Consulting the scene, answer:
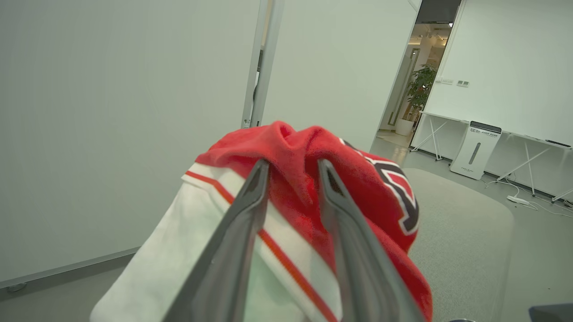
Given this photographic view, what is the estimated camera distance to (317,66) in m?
0.87

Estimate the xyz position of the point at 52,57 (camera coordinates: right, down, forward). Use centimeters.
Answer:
(-46.4, -19.4, 40.4)

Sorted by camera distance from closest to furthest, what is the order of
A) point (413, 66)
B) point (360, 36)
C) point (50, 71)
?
1. point (50, 71)
2. point (360, 36)
3. point (413, 66)

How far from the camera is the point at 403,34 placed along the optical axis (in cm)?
119.6

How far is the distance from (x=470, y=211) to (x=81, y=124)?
1178 mm

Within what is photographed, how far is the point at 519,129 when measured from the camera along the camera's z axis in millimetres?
2469

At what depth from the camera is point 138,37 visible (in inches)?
19.25

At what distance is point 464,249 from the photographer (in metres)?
0.52

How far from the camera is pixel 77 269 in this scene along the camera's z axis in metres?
0.62

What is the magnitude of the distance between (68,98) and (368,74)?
3.780 feet

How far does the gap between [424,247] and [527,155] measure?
3127mm

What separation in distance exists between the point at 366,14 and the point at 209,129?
840 mm

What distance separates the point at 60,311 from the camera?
500 millimetres

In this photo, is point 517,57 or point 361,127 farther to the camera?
point 517,57

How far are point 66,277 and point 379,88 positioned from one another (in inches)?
59.61

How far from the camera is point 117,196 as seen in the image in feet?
1.88

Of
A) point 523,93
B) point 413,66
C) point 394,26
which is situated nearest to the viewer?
point 394,26

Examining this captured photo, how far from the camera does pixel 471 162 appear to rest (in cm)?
260.1

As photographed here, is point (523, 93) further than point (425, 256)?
Yes

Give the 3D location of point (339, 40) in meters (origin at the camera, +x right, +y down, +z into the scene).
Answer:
(0.216, -0.472, 0.896)

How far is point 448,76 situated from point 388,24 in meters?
2.79

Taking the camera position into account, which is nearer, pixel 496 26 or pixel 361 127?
pixel 361 127

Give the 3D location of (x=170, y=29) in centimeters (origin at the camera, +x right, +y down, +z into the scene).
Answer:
(-28.3, -30.6, 52.3)
